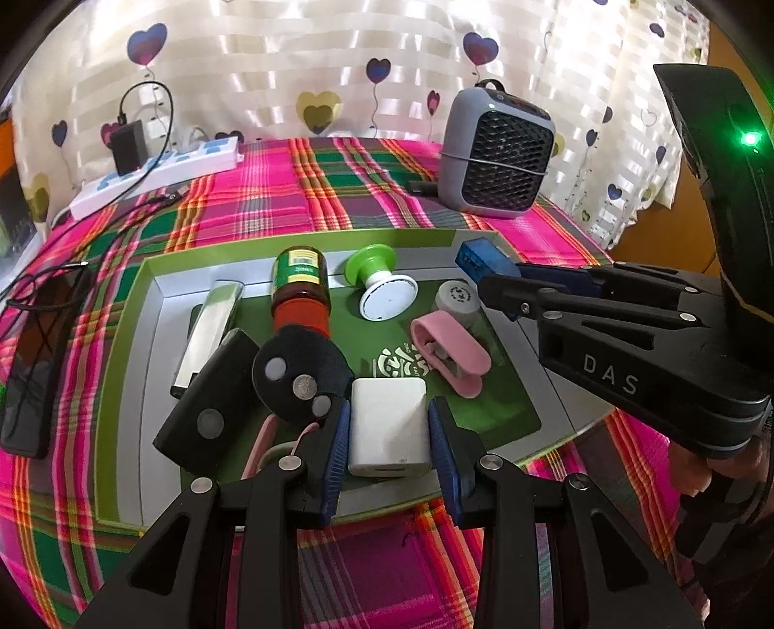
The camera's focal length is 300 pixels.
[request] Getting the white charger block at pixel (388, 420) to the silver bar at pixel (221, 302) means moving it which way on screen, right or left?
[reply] Left
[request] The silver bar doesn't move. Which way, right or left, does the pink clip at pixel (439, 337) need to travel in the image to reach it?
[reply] Left
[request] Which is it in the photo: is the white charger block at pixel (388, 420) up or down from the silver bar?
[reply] Down
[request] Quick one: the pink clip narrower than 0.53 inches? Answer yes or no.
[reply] No
